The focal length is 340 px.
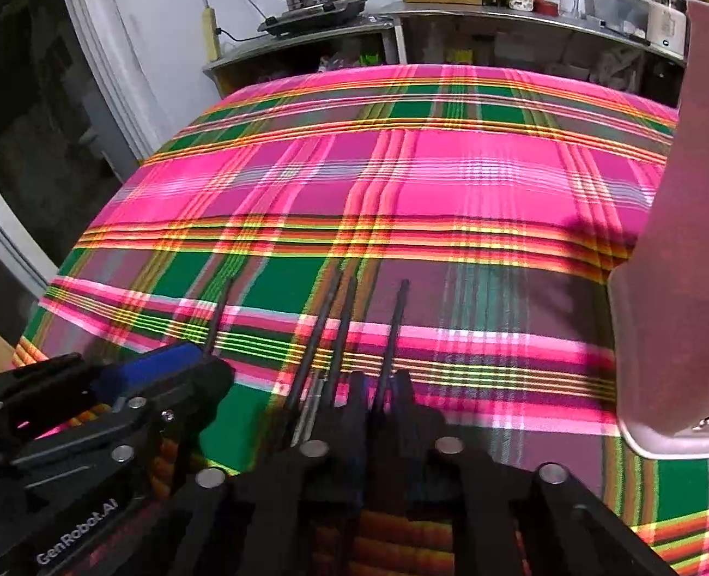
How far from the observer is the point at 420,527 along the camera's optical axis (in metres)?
0.091

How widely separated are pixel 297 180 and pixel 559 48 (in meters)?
1.389

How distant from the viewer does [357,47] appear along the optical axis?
932 millimetres

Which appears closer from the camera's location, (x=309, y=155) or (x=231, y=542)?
(x=231, y=542)

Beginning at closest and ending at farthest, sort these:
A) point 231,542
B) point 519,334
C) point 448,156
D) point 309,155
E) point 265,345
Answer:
point 231,542, point 519,334, point 265,345, point 448,156, point 309,155

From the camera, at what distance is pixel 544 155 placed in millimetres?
197

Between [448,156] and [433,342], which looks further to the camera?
[448,156]

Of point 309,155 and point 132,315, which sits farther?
point 309,155

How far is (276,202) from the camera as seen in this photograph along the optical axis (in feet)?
0.700

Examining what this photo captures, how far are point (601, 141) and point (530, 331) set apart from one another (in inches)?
8.18

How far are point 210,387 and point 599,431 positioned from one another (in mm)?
156

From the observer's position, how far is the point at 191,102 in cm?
103.8

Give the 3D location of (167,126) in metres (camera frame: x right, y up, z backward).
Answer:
(-0.700, 0.599, -1.000)

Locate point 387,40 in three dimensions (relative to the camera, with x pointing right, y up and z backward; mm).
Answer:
(89, 790, -851)

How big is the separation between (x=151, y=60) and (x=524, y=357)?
1315 millimetres

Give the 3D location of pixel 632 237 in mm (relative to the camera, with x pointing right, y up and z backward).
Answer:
(157, 31, -141)

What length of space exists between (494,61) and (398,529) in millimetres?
1472

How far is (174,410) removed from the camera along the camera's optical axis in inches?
4.13

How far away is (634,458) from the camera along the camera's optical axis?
8.1 cm

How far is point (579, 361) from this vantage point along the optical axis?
0.111 m

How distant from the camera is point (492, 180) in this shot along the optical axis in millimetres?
187

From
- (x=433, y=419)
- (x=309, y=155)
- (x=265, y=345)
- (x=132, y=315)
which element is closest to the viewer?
(x=433, y=419)
